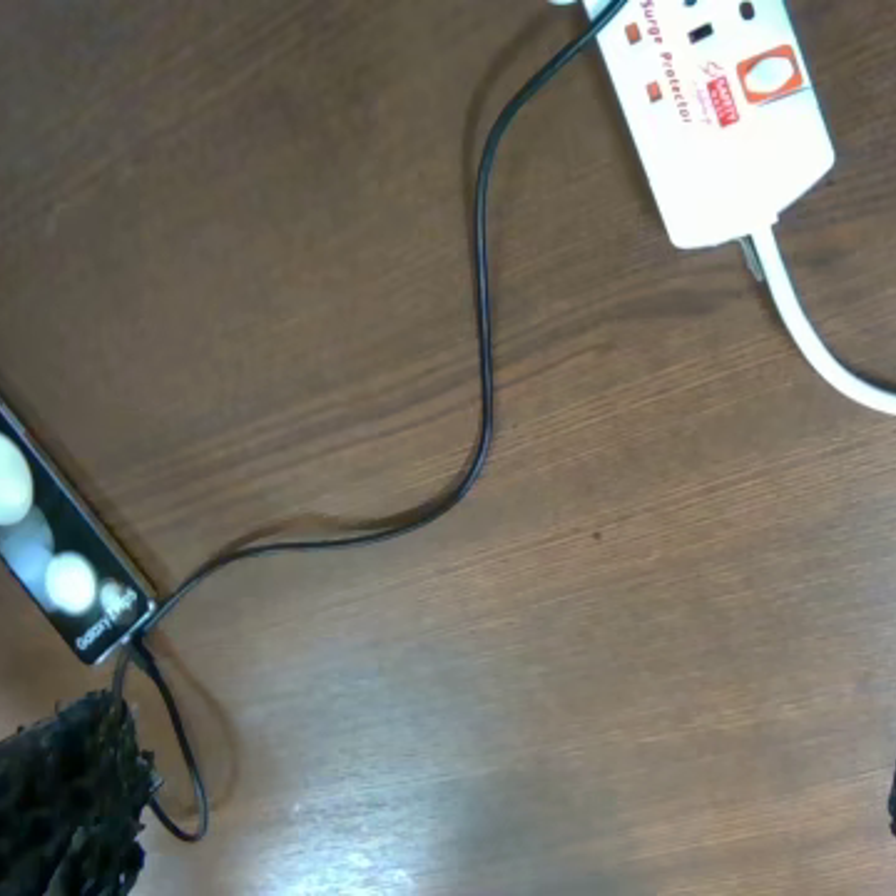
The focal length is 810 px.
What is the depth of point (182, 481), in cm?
42.7
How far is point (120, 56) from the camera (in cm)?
38.7
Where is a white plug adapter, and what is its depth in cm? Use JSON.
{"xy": [700, 53], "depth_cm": 29.3}
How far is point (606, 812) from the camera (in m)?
0.399
